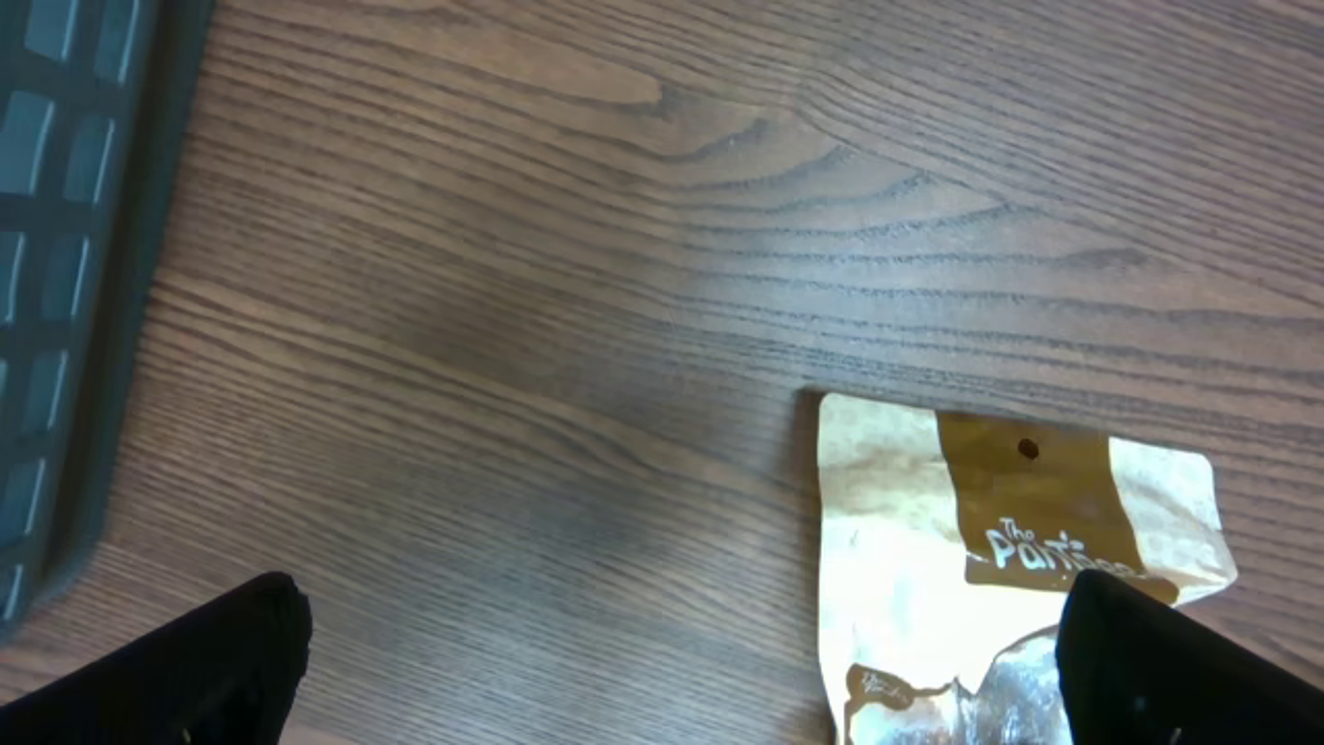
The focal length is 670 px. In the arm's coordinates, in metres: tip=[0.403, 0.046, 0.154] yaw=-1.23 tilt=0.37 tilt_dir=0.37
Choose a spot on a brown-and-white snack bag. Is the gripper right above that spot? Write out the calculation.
Brown-and-white snack bag: pixel (981, 505)
Where the gripper would land: (667, 424)
Gap right in the image ≈ 0.114 m
Gap up in the image ≈ -0.026 m
Image right, in the arm's axes = (cos(yaw), sin(yaw)) = (cos(-1.23), sin(-1.23)) = (0.334, -0.942)
Image up, in the arm's axes = (-sin(yaw), cos(yaw)) = (0.942, 0.334)
Move = gap right · image right + gap up · image up = 0.114 · (0.334, -0.942) + (-0.026) · (0.942, 0.334) = (0.014, -0.116) m
Target = tip + move = (0.403, 0.046) + (0.014, -0.116) = (0.417, -0.070) m
Distance to move = √(0.014² + (-0.116)²) = 0.117 m
Lined up (within 0.02 m)? 0.117 ≥ 0.02, so no
